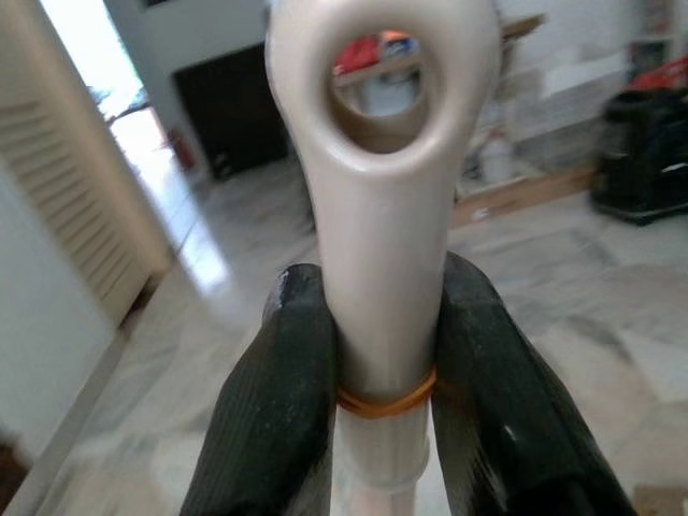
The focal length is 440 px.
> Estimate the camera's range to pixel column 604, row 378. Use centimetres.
98.5 centimetres
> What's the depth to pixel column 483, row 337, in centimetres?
7.0 centimetres
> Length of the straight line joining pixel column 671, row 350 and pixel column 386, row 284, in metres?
1.203 metres
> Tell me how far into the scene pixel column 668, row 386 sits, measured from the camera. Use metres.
0.935 metres
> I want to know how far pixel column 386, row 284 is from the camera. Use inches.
2.7 inches
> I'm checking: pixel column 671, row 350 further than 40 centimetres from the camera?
yes
